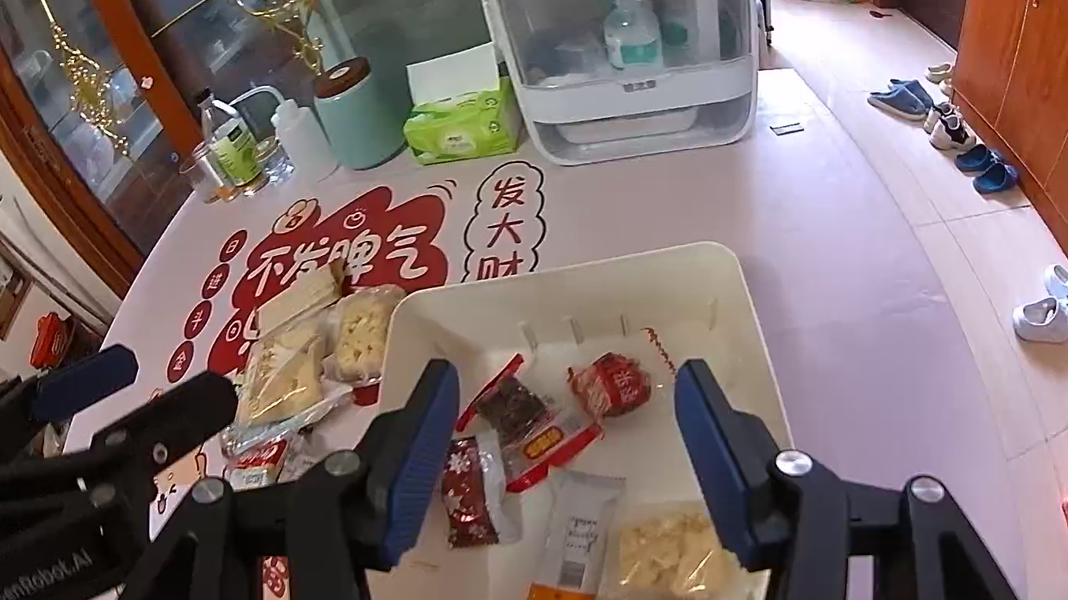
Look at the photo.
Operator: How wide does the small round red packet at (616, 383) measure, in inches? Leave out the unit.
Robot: 2.1
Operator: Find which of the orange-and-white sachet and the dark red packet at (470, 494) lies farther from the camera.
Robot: dark red packet
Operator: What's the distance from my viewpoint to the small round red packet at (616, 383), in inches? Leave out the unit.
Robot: 12.6
